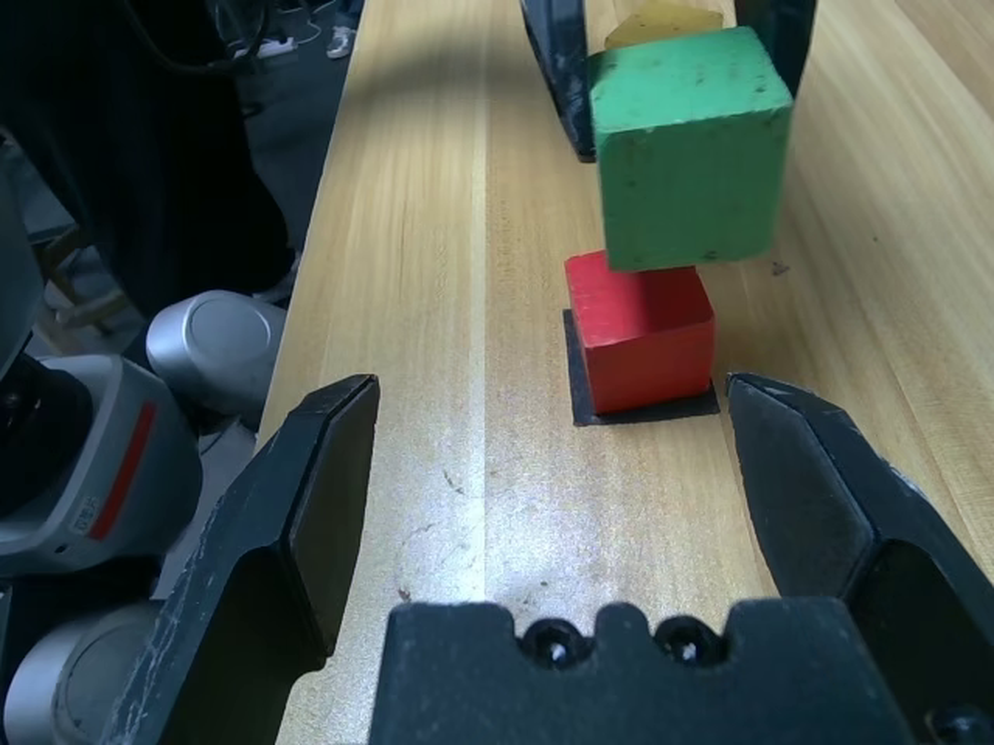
The width of the green block near (691, 109) is 40 mm.
The distance of the green block near (691, 109) from the yellow block near (643, 27) is about 187 mm.
